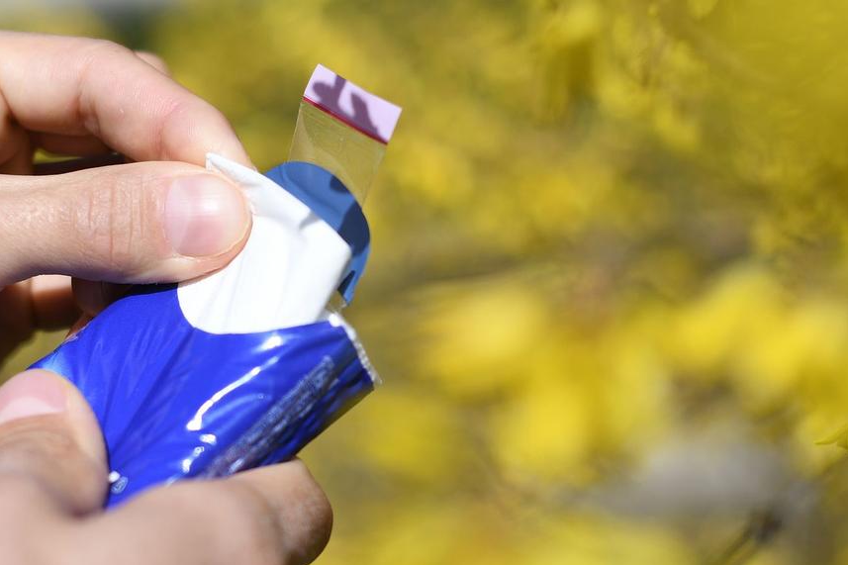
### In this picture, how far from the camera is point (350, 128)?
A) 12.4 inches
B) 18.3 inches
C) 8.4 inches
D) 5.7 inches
C

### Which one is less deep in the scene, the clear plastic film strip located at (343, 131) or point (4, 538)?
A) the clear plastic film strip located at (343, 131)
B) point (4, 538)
B

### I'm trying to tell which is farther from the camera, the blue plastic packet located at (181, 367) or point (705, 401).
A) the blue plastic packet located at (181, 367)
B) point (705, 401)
B

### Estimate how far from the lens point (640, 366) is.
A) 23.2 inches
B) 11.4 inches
B

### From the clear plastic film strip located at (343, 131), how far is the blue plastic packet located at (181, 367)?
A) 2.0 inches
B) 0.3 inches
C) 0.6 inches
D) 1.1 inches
A

